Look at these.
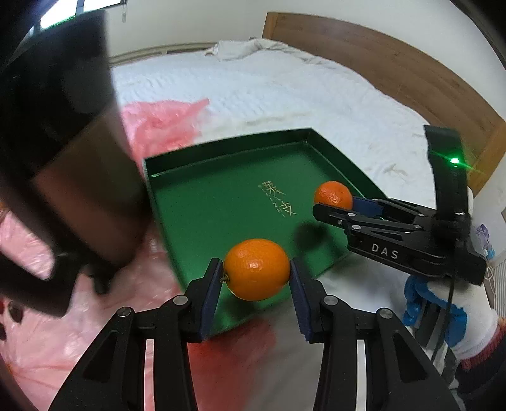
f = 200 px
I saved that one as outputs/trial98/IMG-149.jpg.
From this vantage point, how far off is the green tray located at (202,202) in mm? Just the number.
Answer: 226
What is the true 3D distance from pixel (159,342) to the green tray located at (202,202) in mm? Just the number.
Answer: 189
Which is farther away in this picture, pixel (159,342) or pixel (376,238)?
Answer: pixel (376,238)
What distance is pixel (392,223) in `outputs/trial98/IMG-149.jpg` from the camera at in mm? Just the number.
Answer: 130
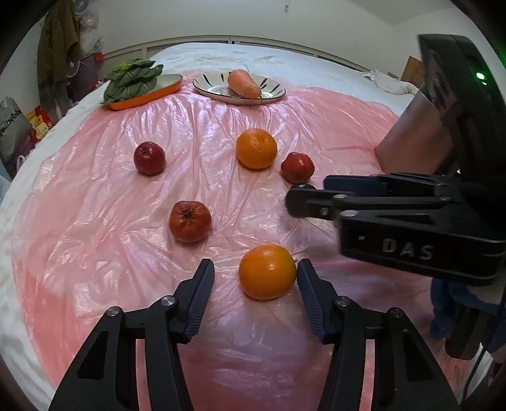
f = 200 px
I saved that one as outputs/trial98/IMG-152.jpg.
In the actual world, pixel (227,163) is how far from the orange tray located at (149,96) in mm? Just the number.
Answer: 230
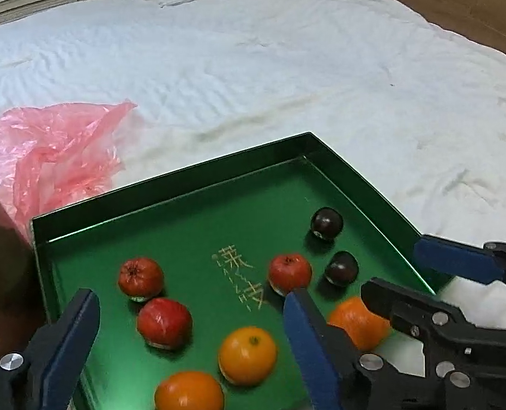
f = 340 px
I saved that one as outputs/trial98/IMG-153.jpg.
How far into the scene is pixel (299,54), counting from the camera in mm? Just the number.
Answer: 605
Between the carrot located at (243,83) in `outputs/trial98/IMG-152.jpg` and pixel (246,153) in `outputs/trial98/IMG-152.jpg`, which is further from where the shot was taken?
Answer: carrot located at (243,83) in `outputs/trial98/IMG-152.jpg`
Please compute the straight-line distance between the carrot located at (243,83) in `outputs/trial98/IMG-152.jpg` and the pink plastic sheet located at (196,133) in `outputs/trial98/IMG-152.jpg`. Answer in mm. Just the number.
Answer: 156
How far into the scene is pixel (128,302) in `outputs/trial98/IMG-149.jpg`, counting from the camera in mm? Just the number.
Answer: 140
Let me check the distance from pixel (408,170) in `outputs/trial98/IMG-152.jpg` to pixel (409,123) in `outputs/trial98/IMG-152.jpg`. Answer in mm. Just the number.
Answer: 75
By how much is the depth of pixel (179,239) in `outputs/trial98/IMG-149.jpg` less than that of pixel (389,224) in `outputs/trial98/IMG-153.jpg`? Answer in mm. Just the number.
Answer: 111
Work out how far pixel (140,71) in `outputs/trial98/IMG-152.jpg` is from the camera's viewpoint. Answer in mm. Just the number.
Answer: 248
